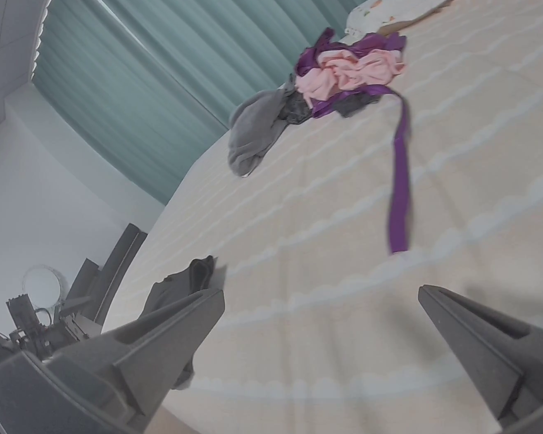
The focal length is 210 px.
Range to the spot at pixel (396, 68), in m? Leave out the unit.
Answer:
0.270
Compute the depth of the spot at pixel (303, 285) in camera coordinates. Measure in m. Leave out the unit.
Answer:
0.200
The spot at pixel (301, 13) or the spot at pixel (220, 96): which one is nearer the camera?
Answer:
spot at pixel (301, 13)
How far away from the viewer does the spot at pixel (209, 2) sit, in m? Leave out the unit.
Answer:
1.033
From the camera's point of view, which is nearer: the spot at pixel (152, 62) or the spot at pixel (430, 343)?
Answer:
spot at pixel (430, 343)
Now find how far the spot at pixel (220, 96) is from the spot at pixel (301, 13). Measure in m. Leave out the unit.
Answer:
0.906
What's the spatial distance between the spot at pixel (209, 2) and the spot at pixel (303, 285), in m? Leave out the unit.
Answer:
1.790
